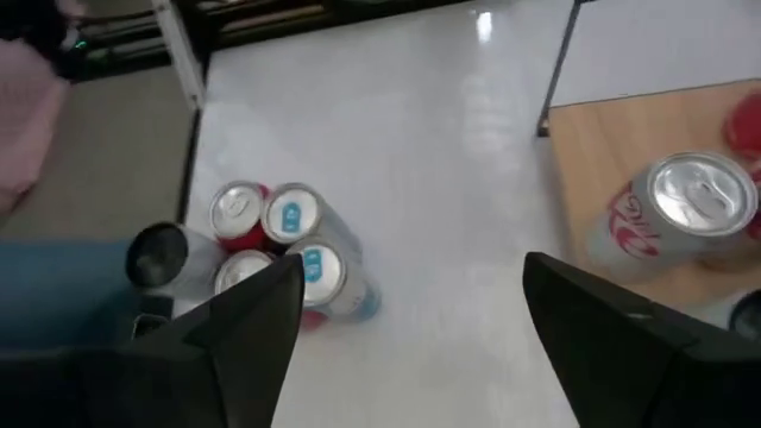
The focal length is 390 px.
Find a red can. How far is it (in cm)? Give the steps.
Location: (743, 120)
Opposite edges: (741, 100), (741, 155)
Apparent size = 155 − 100 = 55 px
Real size ≈ 4.9 cm
Distance from the camera = focal length × real size / apparent size = 390 × 4.9 / 55 = 34.7 cm
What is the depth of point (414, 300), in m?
0.40
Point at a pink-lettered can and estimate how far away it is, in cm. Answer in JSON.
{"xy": [674, 219], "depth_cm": 21.8}
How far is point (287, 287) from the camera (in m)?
0.09
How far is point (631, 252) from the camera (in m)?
0.26
